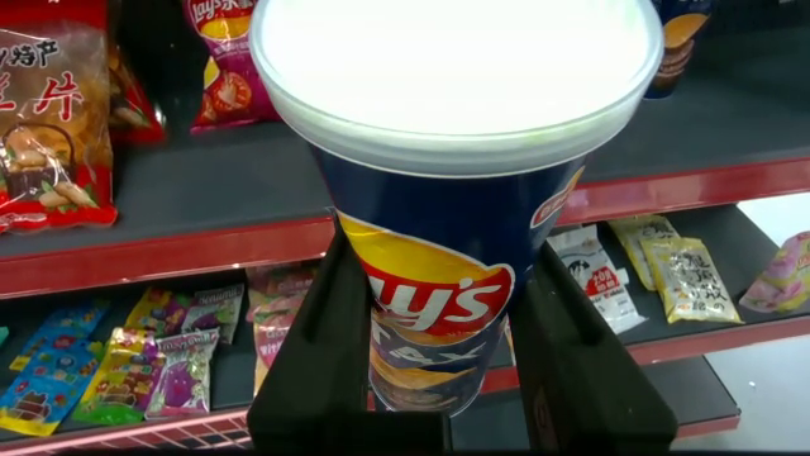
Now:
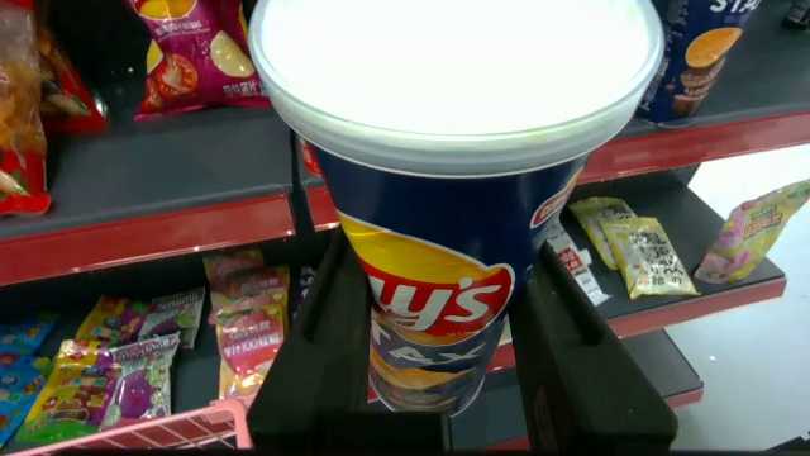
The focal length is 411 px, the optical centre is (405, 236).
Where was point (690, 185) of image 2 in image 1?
[742, 207]
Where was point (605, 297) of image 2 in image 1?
[641, 319]
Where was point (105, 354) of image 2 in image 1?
[151, 343]
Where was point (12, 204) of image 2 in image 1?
[82, 215]
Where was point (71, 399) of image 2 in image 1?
[120, 384]
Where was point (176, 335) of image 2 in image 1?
[216, 330]
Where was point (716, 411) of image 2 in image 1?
[753, 439]
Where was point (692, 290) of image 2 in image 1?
[736, 318]
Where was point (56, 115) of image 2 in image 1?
[121, 127]
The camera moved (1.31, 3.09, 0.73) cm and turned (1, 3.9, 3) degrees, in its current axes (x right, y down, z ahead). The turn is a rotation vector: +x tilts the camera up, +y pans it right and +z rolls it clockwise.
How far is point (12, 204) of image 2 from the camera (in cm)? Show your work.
In image 1: (82, 215)
Lens distortion: small
Without the rotation = (82, 215) rotated by (-1, -3.9, -3) degrees = (34, 240)
Shift in y = 240 - 204 = 36 px
Pixels from centre = 240 - 236 = 4 px
Depth = (focal length * move down - pixels from centre * move ahead) / shift = (411 * 3.09 - 4 * 0.73) / 36 = (1269.99 - 2.92) / 36 = 1267.07 / 36 = 35.2 cm
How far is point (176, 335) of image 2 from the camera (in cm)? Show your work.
In image 1: (216, 330)
Lens distortion: small
Without the rotation = (216, 330) rotated by (-1, -3.9, -3) degrees = (186, 352)
Shift in y = 352 - 335 = 17 px
Pixels from centre = 352 - 236 = 116 px
Depth = (focal length * move down - pixels from centre * move ahead) / shift = (411 * 3.09 - 116 * 0.73) / 17 = (1269.99 - 84.68) / 17 = 1185.31 / 17 = 69.7 cm
